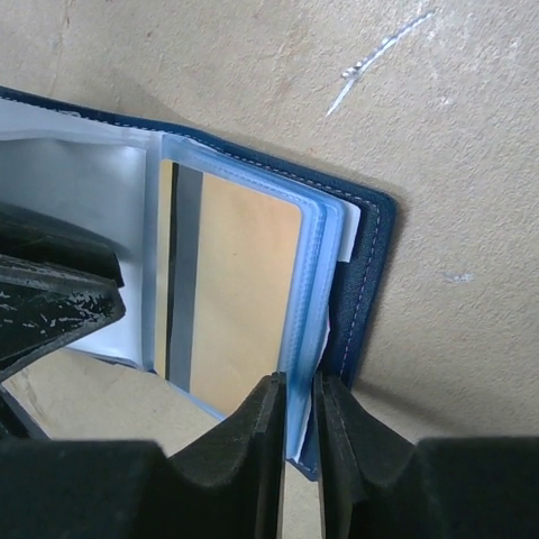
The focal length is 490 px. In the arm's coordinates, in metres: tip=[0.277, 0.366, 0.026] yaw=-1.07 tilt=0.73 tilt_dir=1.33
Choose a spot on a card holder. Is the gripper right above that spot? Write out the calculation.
Card holder: at (356, 277)
Where the gripper would land: (313, 384)
Error right in the image ≈ 0.013 m
Error up in the image ≈ 0.036 m
Image right, in the arm's axes = (cos(yaw), sin(yaw)) = (cos(-1.07), sin(-1.07)) = (0.480, -0.877)
Image up, in the arm's axes = (-sin(yaw), cos(yaw)) = (0.877, 0.480)
Move = error right * image right + error up * image up = 0.013 * (0.480, -0.877) + 0.036 * (0.877, 0.480) = (0.038, 0.006) m
Goal = tip + move = (0.277, 0.366) + (0.038, 0.006) = (0.315, 0.372) m
Distance to move = sqrt(0.038^2 + 0.006^2) = 0.038 m
Lined up (within 0.02 m)? 0.038 >= 0.02, so no
